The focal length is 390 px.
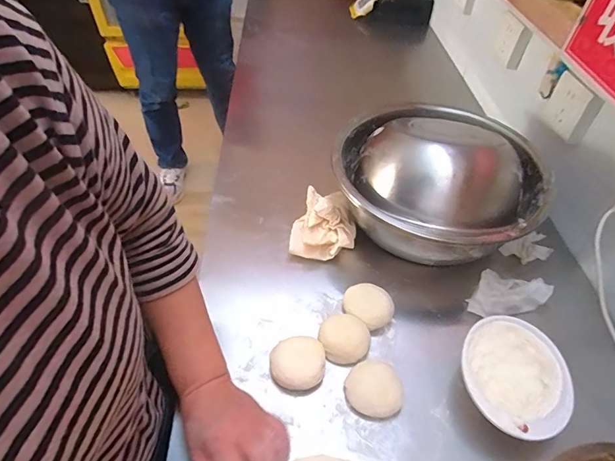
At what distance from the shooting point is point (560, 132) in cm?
64.4

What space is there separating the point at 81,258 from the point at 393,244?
42.6cm

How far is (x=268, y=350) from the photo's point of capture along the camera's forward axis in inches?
20.26

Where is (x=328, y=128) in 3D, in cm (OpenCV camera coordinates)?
(7.5, -35.9, 136.8)

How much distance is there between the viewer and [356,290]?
0.56 meters

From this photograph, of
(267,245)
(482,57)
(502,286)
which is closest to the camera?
(502,286)

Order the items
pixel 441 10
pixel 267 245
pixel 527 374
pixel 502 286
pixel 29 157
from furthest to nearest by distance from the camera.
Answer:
pixel 441 10
pixel 267 245
pixel 502 286
pixel 527 374
pixel 29 157

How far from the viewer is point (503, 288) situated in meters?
0.56

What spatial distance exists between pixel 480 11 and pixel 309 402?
0.93m

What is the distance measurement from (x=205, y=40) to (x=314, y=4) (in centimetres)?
45.4

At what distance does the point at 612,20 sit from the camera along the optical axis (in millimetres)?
470

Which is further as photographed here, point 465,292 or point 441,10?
point 441,10

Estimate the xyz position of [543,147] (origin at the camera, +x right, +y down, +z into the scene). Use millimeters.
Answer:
(415, -145, 673)

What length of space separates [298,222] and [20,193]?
0.46 meters

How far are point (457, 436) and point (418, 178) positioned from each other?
320mm

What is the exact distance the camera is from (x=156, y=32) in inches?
53.83

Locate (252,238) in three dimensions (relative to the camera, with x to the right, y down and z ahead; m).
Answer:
(-0.090, 0.013, 0.650)

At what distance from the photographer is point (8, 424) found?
0.21 meters

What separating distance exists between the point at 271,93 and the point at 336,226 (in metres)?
0.91

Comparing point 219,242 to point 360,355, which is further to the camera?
point 219,242

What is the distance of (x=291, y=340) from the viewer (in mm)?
500

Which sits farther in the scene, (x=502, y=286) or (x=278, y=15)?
(x=278, y=15)

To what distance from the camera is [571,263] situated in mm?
646
